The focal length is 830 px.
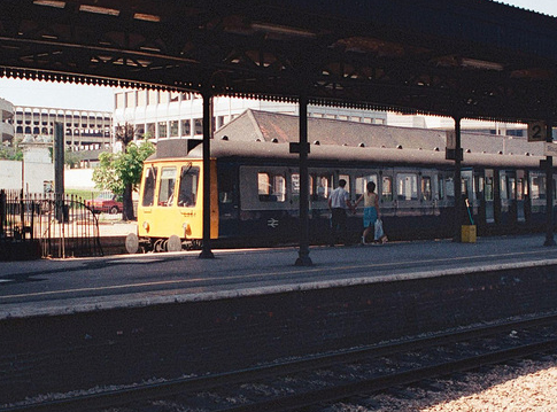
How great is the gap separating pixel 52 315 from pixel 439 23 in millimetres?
7671

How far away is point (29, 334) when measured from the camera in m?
8.47

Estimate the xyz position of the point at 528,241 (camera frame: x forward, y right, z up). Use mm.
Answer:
(22752, 6949, -989)

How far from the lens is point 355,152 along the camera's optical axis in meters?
24.4

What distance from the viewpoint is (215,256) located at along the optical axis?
1793cm

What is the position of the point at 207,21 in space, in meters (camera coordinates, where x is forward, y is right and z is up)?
(12.00, -1.03, 2.67)

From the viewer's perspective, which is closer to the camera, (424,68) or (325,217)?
(424,68)

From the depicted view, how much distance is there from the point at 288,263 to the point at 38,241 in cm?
609

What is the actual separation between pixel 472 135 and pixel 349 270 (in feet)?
74.7

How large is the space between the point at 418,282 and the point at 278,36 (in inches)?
194

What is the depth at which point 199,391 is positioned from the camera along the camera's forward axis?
28.7 feet

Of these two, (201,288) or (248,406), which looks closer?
(248,406)

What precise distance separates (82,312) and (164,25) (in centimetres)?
518

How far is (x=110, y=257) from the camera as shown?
18667 mm

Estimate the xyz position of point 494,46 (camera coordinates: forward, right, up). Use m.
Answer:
(13.95, 3.68, 2.73)

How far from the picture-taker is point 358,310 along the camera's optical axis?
452 inches

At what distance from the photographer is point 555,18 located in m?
15.2

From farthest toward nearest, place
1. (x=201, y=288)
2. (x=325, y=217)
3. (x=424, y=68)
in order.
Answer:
(x=325, y=217), (x=424, y=68), (x=201, y=288)

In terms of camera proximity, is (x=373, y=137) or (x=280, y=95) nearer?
(x=280, y=95)

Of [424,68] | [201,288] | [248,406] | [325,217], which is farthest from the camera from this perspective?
[325,217]

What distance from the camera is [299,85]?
14.5 meters

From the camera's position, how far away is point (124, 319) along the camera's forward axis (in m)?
9.18

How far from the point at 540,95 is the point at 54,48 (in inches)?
476
